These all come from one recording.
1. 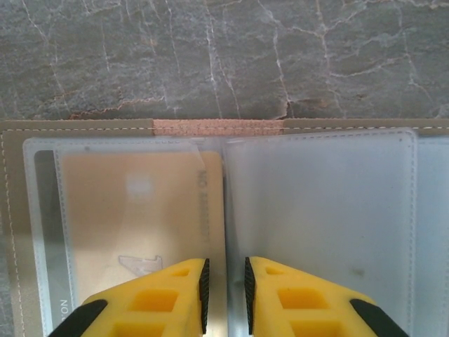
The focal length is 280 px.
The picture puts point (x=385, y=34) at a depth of 8.1cm.
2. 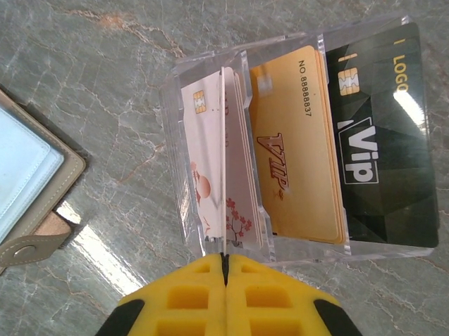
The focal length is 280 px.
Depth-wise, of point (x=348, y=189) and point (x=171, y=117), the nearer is point (x=348, y=189).
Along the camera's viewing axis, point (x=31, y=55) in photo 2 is 17.3cm out.
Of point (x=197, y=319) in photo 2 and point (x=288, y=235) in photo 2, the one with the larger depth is point (x=288, y=235) in photo 2.
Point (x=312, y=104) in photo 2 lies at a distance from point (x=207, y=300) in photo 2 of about 8.8cm.
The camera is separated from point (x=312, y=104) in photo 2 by 11.8cm.
